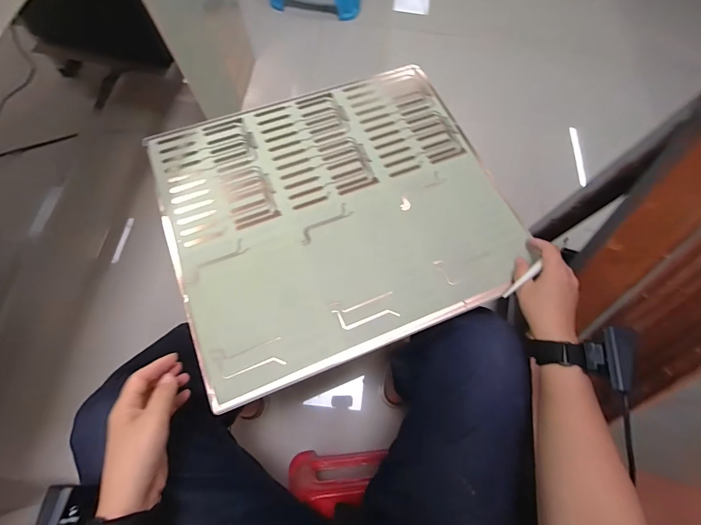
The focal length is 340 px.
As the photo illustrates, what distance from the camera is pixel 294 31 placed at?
1.29 m

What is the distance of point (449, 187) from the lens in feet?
1.74

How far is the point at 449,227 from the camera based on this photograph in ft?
1.65

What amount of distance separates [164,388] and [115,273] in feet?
2.38

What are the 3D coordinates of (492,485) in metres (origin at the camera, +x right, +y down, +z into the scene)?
(0.165, 0.260, 0.400)

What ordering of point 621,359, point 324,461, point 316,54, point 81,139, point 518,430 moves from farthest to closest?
point 316,54, point 81,139, point 324,461, point 518,430, point 621,359

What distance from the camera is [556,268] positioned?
43.8 cm

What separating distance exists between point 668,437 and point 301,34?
5.256ft

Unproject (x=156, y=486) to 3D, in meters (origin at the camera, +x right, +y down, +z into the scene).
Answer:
(-0.182, 0.210, 0.321)

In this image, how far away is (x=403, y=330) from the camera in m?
0.45

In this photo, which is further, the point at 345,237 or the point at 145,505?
the point at 345,237

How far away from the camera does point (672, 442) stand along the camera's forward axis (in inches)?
28.60

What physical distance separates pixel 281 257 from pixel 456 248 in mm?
249

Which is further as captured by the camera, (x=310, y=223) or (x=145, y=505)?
(x=310, y=223)

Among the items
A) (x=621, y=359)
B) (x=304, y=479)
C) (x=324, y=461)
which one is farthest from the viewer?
(x=324, y=461)

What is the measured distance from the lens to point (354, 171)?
0.54m

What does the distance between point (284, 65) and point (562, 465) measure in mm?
1322

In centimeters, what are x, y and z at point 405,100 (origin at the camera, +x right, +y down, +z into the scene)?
(9.5, -27.9, 59.0)

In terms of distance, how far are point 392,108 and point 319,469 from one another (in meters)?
0.70

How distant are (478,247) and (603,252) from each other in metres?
0.19

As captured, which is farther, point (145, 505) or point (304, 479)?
point (304, 479)

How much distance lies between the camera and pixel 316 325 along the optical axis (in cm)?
45.0

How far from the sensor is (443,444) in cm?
42.5
